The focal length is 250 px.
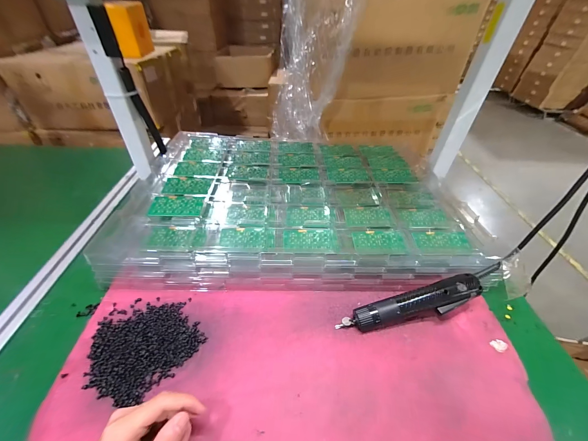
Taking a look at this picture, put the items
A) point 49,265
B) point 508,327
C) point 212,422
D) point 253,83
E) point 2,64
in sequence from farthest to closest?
point 253,83, point 2,64, point 49,265, point 508,327, point 212,422

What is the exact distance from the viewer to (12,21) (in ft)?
3.19

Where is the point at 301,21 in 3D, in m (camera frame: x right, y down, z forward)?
(0.019, -0.556, 0.708)

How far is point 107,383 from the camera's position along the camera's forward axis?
1.025 ft

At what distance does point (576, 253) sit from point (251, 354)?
2.09m

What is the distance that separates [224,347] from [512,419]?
368 mm

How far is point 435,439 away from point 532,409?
134 millimetres

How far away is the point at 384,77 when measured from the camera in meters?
0.85

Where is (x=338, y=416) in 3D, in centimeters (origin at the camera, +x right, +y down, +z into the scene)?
(5.3, 23.3, 30.4)

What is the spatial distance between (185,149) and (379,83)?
0.67 meters

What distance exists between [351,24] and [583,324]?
1.82 m

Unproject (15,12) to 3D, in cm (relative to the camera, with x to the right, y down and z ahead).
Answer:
(-109.0, -81.5, 98.6)

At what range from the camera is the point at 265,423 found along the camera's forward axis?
0.962 feet

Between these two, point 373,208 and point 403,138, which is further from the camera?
point 403,138

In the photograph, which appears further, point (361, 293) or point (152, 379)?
point (361, 293)

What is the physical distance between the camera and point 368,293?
16.87 inches

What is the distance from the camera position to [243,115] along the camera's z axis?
2.27 m

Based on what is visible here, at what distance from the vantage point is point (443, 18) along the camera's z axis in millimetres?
776

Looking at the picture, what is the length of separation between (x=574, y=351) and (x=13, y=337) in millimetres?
1729

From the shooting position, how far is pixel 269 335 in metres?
0.37

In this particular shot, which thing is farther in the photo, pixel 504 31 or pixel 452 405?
pixel 504 31

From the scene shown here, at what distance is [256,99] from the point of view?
2.23m

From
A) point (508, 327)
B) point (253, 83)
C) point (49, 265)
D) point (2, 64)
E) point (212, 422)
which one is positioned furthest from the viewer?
point (253, 83)
